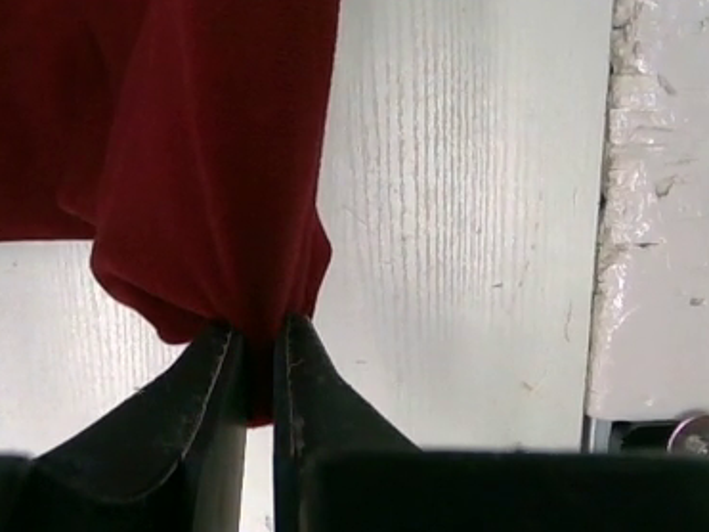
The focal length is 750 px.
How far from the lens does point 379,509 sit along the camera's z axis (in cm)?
3.5

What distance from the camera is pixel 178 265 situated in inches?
5.65

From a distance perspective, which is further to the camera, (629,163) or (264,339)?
(629,163)

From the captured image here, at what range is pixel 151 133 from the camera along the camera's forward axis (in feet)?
0.464

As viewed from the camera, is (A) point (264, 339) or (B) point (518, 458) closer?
(B) point (518, 458)

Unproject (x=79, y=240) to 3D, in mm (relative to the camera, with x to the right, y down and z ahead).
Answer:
(-111, -10, 292)

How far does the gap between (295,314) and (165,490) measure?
7.2 cm

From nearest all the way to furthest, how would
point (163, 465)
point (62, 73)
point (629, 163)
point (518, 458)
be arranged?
point (518, 458), point (163, 465), point (62, 73), point (629, 163)

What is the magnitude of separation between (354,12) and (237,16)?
172mm

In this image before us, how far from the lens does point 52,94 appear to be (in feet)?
0.887

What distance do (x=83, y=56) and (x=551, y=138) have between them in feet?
0.617

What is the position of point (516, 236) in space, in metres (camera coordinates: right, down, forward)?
(0.067, -0.013, 0.318)

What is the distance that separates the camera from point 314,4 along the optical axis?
130 mm

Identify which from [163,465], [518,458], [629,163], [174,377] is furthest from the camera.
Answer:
[629,163]

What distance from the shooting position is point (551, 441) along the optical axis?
1.117 ft

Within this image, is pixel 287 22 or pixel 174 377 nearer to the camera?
pixel 174 377

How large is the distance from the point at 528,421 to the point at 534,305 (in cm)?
5.3

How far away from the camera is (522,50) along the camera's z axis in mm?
302

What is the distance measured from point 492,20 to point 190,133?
19.8 centimetres

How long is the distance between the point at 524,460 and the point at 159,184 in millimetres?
119

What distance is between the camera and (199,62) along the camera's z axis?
13.1 centimetres

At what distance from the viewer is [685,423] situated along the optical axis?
34.7 centimetres

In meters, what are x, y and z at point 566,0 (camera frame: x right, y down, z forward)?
(0.084, -0.105, 0.301)
